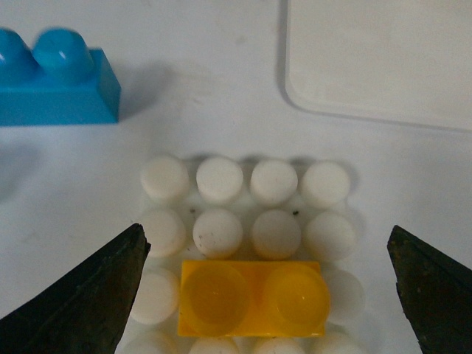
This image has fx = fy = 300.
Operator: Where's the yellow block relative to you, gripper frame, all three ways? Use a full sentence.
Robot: For the jaws to reach the yellow block, they need to travel 12 millimetres to the left, 26 millimetres down and 6 millimetres back.
